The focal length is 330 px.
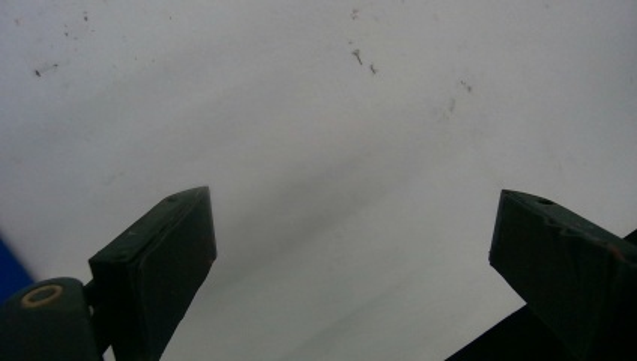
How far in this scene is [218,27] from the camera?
152 millimetres

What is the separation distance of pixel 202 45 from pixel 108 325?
0.424 ft

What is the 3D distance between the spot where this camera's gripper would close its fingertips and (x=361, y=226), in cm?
5.7

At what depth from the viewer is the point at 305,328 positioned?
16.5 cm

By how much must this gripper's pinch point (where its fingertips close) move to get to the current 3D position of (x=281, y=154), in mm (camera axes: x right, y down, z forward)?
(-28, -20, 46)

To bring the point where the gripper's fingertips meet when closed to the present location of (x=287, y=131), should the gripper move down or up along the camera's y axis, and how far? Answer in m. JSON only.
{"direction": "up", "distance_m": 0.031}

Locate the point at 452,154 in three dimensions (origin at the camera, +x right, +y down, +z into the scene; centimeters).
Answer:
(7.1, -1.4, 17.2)

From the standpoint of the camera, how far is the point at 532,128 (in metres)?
0.178

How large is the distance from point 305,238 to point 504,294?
11.5 cm

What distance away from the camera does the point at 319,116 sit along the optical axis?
0.529ft

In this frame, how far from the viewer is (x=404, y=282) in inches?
6.73

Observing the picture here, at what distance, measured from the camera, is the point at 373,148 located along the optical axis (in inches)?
6.52

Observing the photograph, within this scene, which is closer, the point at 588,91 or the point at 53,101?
the point at 53,101

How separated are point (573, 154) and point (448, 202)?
0.261ft

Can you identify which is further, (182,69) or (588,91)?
(588,91)

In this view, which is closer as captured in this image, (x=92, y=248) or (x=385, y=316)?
(x=92, y=248)

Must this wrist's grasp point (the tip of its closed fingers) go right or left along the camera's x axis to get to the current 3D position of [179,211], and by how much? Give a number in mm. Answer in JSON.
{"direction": "left", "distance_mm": 43}

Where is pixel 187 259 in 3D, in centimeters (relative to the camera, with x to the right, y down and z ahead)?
(-3.2, 1.9, 7.9)

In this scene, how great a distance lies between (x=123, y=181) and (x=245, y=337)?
0.095m

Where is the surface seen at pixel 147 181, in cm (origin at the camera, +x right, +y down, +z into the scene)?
(-8.0, 0.0, 15.1)

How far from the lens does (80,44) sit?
0.474ft

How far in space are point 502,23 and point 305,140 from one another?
0.123m

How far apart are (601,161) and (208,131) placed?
21.6 cm

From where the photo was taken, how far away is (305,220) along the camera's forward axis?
0.533ft

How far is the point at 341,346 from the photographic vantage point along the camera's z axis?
16.8 cm
